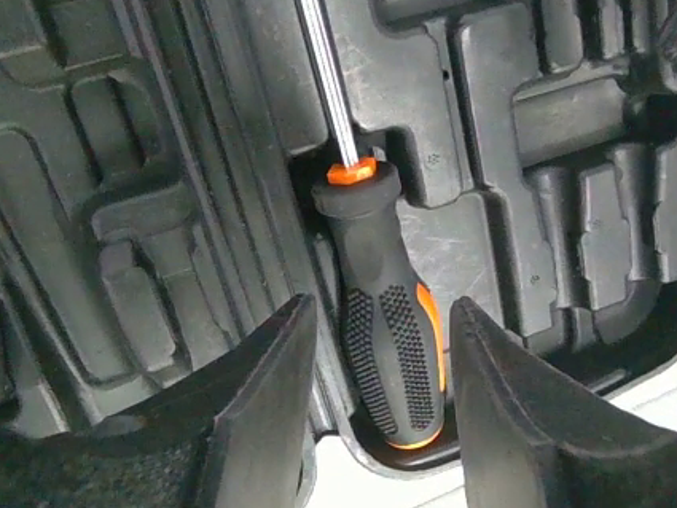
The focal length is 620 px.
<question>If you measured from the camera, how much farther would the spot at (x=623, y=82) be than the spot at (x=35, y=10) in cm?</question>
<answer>5.2</answer>
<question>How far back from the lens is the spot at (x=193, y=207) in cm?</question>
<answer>17.0</answer>
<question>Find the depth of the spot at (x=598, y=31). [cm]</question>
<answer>17.8</answer>
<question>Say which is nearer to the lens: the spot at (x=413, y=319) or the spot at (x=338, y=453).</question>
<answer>spot at (x=413, y=319)</answer>
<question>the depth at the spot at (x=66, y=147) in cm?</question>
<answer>16.1</answer>
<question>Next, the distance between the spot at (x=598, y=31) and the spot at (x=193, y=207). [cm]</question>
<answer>12.9</answer>
